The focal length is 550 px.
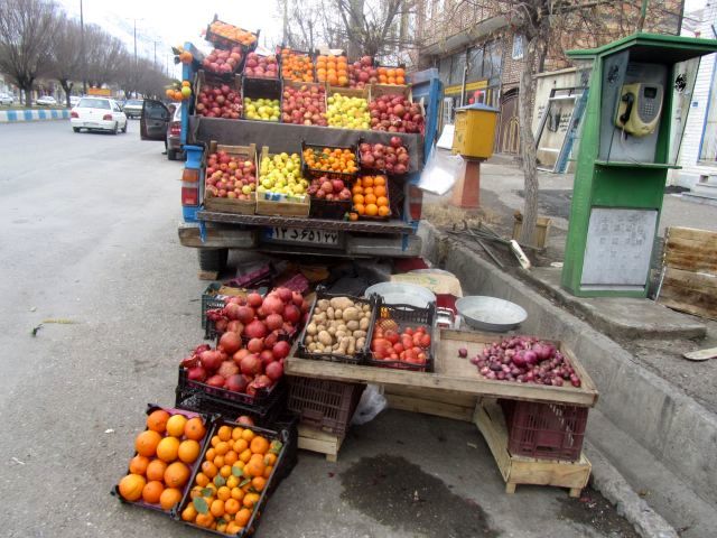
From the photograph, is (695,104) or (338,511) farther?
(695,104)

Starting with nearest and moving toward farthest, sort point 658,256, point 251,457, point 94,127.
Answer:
point 251,457
point 658,256
point 94,127

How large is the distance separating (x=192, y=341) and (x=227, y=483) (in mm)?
2288

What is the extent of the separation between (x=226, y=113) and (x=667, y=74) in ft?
15.3

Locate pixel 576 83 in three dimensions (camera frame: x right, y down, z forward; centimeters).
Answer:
(655, -557, 1666)

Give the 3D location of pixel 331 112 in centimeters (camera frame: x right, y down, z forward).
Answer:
(-35, -197, 699)

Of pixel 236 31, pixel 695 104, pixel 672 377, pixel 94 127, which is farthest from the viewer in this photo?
pixel 94 127

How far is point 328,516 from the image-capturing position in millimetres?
2979

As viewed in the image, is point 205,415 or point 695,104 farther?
point 695,104

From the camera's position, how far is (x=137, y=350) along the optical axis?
185 inches

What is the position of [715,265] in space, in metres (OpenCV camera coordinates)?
(3.12, -0.03, 4.86)

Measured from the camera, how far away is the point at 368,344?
3.44m

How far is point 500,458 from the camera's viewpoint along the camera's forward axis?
3.43 metres

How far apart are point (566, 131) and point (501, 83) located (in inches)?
230

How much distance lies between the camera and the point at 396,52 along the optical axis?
23000mm

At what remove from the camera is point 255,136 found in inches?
246

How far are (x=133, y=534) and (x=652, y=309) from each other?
4387 mm

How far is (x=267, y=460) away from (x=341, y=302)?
1.27 meters

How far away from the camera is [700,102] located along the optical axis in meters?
12.5

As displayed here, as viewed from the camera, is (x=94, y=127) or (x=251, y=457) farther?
(x=94, y=127)

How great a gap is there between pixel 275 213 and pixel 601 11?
5306 millimetres

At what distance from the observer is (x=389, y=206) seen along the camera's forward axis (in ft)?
19.2

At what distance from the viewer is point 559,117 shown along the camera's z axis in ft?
58.0
